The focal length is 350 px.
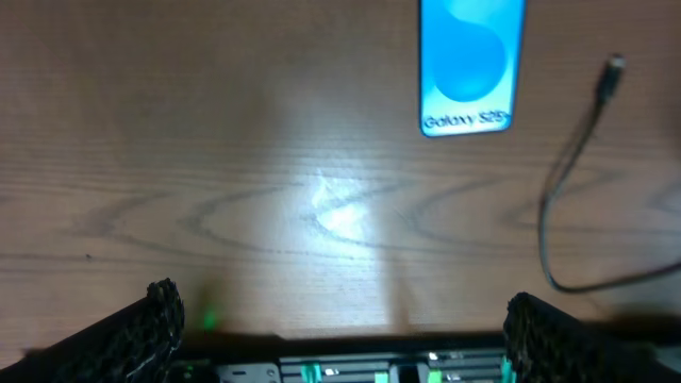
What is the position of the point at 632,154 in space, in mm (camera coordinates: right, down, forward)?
(258, -33, 305)

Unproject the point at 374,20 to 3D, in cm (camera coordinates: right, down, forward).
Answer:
(2.3, -12.6, 25.3)

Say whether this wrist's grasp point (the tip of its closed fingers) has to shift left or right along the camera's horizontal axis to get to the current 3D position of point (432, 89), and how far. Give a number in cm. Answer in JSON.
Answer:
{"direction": "right", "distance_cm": 7.1}

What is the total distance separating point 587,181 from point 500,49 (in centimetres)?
15.8

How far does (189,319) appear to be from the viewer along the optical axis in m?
0.388

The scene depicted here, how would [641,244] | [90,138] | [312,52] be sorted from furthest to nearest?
1. [641,244]
2. [90,138]
3. [312,52]

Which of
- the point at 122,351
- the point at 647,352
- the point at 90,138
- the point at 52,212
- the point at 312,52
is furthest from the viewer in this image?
the point at 647,352

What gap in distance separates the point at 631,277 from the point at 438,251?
21.8 centimetres

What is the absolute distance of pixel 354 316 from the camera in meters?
0.390

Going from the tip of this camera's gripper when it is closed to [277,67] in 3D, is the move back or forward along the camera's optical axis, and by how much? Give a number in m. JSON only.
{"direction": "forward", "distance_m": 0.172}

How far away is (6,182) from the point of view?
30.7 centimetres

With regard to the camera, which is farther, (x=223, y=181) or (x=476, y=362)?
(x=476, y=362)

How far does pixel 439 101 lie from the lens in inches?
10.74

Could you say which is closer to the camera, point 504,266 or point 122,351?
point 122,351

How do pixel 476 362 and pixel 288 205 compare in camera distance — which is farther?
pixel 476 362

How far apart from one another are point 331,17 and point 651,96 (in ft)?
0.881

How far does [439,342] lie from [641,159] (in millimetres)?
276

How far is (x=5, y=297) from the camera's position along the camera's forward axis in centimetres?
36.8

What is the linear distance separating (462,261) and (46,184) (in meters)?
0.402

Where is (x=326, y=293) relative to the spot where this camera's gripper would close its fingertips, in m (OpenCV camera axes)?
(-0.017, 0.075, 0.278)

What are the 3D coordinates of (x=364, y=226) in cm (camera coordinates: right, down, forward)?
(2.1, 3.3, 33.5)

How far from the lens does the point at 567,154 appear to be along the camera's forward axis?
30.4cm

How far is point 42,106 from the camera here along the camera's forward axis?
27.7 centimetres

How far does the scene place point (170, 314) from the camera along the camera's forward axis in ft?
0.319

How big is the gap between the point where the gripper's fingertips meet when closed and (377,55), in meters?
0.220

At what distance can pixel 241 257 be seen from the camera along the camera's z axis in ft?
1.149

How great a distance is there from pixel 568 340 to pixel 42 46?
0.359 m
